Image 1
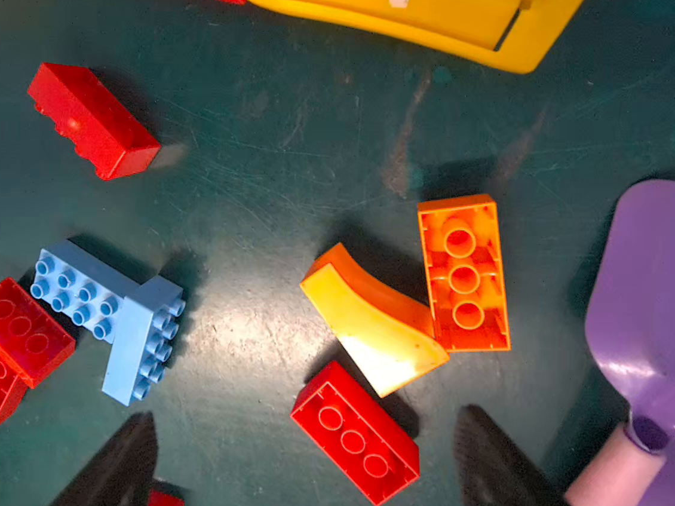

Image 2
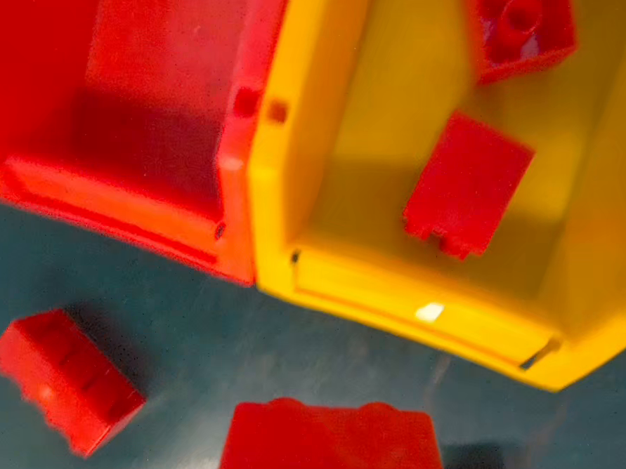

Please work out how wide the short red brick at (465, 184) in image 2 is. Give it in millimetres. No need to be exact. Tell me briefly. roughly 31 millimetres
